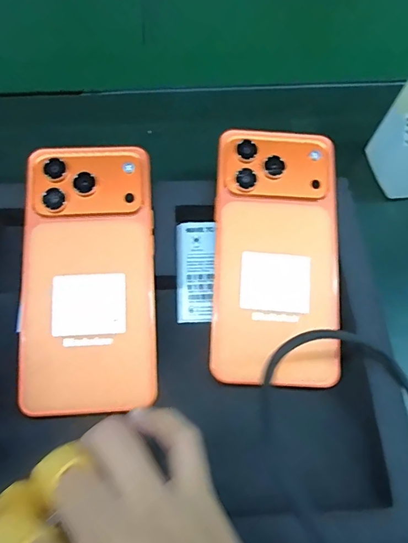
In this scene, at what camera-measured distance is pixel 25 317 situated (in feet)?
0.806

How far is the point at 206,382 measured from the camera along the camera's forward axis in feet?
0.810

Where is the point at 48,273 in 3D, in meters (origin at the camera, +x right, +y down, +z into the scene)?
(-0.093, 0.001, 0.253)

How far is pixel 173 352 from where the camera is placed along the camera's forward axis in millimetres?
256

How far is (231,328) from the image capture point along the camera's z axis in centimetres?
25.4

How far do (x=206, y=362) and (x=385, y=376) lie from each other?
10.2 cm

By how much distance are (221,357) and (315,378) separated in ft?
0.183

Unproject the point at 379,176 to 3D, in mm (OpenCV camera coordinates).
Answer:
(133, -72, 324)

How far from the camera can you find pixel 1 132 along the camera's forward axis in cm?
33.6

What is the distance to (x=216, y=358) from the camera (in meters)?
0.250

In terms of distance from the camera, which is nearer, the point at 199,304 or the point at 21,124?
the point at 199,304

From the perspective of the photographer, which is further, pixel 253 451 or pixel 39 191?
pixel 39 191

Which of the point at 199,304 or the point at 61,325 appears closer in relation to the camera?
the point at 61,325

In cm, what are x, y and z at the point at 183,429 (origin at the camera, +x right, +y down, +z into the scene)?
(-0.8, 6.4, 17.3)

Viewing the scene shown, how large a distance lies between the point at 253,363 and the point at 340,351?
5.2 cm

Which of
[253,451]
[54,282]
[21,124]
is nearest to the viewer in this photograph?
[253,451]

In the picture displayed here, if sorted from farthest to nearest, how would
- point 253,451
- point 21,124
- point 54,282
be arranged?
point 21,124 → point 54,282 → point 253,451

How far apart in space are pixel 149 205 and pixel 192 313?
0.239 feet

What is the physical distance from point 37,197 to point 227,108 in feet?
0.571

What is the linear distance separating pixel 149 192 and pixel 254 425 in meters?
0.153

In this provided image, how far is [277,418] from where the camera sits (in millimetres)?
236

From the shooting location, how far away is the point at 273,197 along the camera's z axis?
0.273 metres

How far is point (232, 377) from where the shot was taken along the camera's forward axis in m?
0.247
